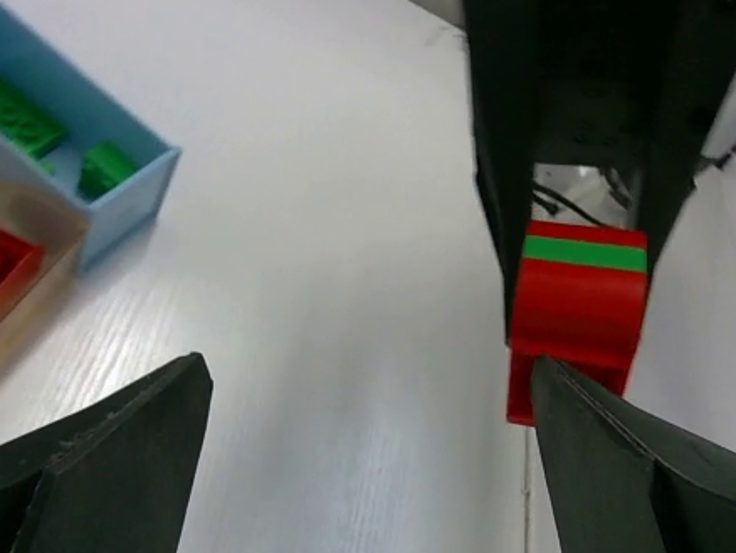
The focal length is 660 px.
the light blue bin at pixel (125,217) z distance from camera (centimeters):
41.7
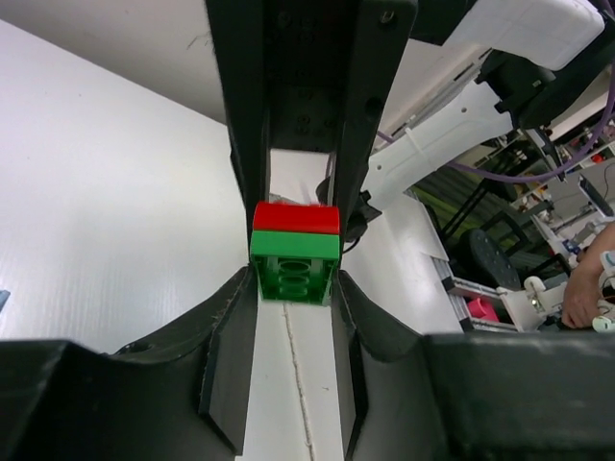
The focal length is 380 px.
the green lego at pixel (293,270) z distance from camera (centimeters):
14.0
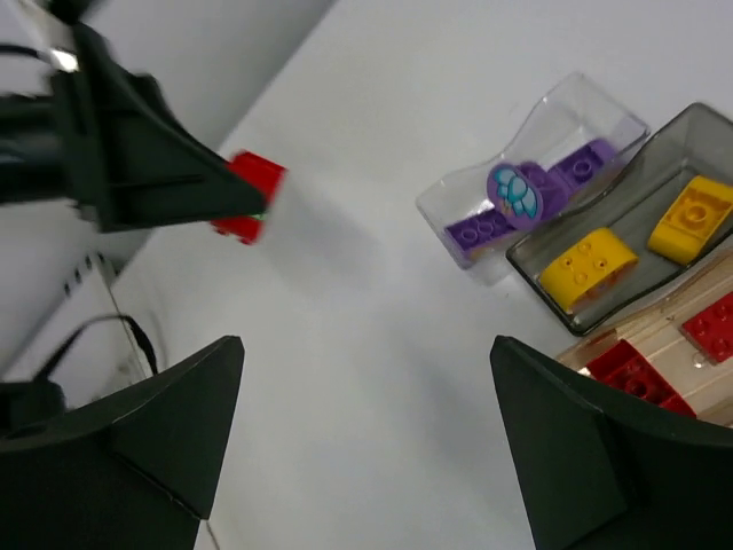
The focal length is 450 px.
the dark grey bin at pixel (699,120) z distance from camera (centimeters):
30.1
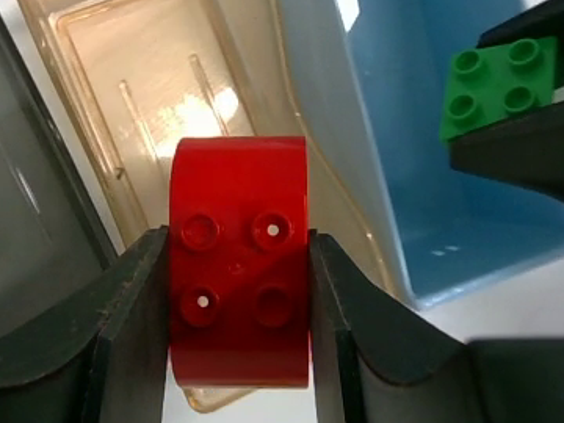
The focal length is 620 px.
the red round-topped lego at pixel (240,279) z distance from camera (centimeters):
13.7
